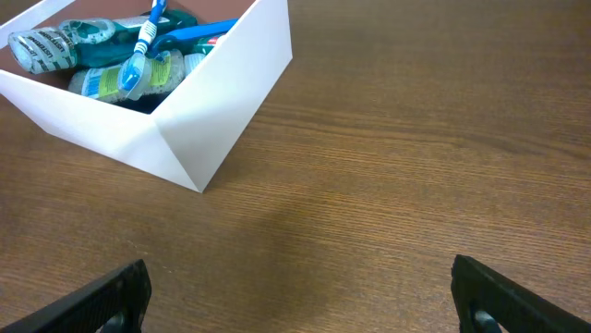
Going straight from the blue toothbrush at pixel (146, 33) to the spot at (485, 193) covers 0.32 meters.
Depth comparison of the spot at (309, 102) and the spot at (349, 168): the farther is the spot at (309, 102).
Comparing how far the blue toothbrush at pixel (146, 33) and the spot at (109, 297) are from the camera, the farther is the blue toothbrush at pixel (146, 33).
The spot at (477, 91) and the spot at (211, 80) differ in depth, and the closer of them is the spot at (211, 80).
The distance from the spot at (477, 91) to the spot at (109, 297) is 0.33 meters.
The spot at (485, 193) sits 0.23 meters from the camera.
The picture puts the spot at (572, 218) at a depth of 0.21 meters.
